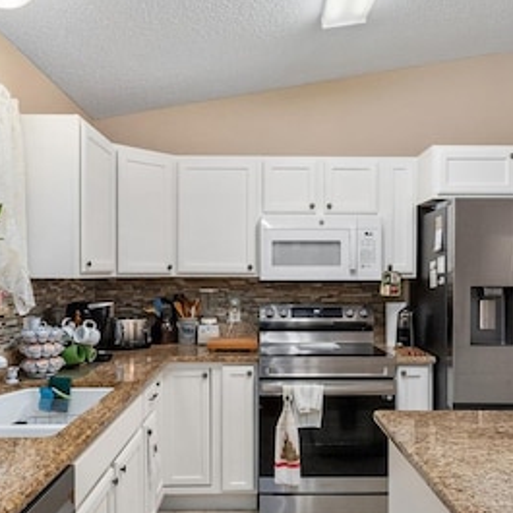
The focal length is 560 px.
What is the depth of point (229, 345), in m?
3.260
